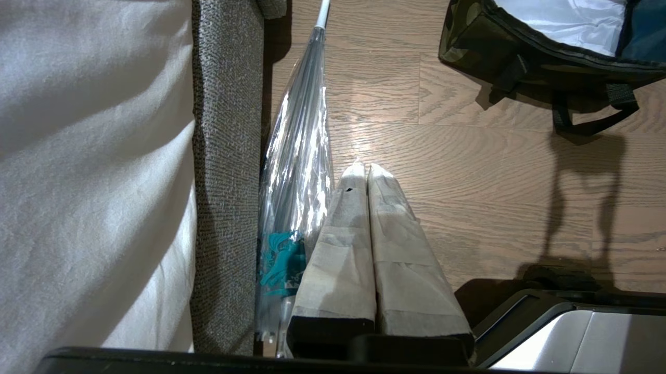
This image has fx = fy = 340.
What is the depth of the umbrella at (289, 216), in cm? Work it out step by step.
Real size ≈ 50.1 cm
Opposite edges: (264, 344), (323, 50)
Apparent size = √((323 − 264)² + (344 − 50)²) = 300 px
Distance = focal length × real size ÷ apparent size = 340 × 50.1 ÷ 300 = 56.8 cm
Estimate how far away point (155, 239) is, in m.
0.219
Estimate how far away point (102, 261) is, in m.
0.167
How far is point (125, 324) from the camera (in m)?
0.192
